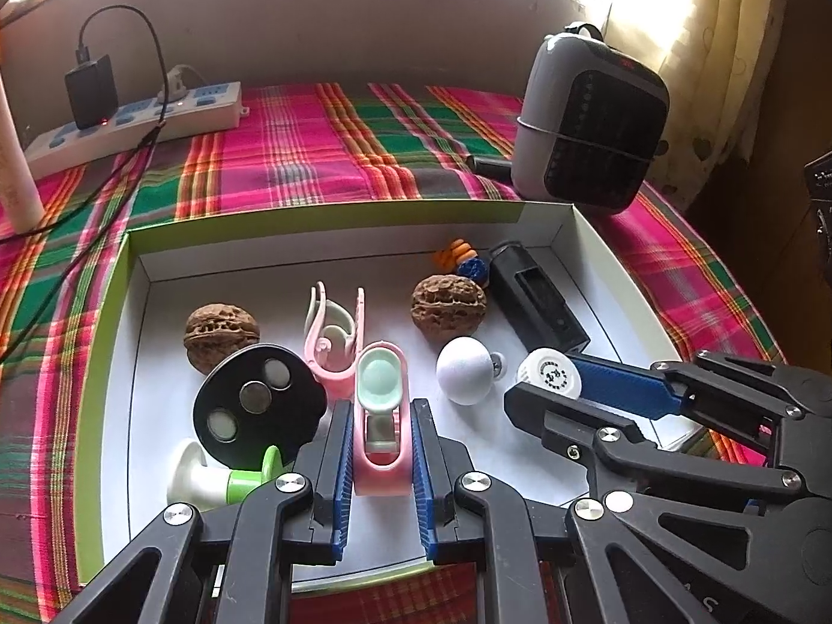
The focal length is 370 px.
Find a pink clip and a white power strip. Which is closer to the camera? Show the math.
Pink clip: pixel (381, 400), depth ≈ 11.0 cm
White power strip: pixel (212, 107), depth ≈ 26.0 cm
Comparison: 11.0 < 26.0
Closer: pink clip
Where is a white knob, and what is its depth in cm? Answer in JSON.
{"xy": [548, 370], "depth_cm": 13.3}
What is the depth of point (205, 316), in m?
0.127
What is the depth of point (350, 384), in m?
0.131
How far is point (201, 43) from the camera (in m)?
0.324
